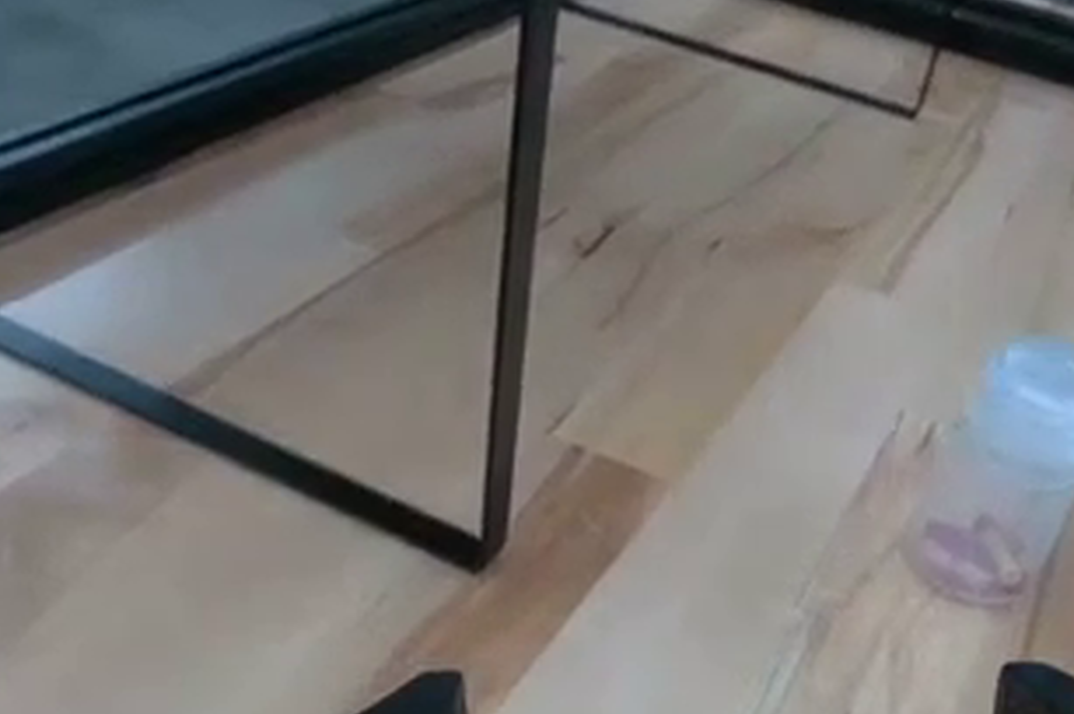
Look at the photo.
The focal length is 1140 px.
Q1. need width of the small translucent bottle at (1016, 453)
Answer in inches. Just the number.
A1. 1.4

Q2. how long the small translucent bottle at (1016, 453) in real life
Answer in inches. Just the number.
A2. 2.7

